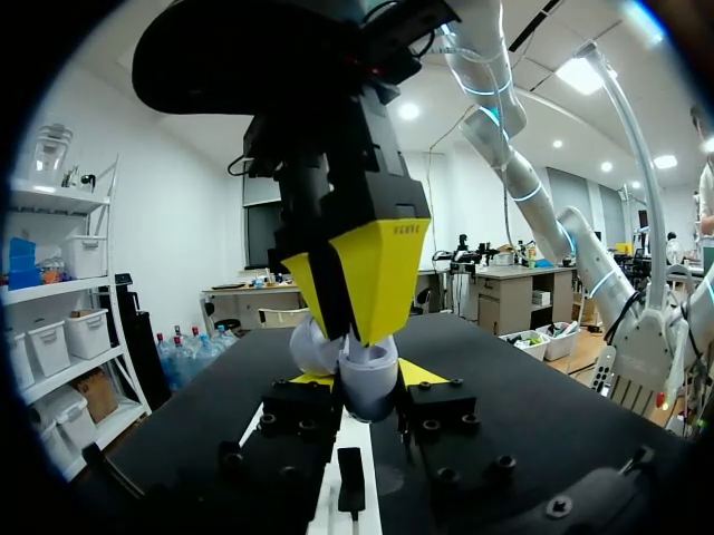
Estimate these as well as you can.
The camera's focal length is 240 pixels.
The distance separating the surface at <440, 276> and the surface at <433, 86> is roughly 2.02 meters.
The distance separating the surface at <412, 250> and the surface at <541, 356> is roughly 1.85 meters.
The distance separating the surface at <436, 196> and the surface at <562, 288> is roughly 1.99 meters.
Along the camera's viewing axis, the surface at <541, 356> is 1.28 meters out.
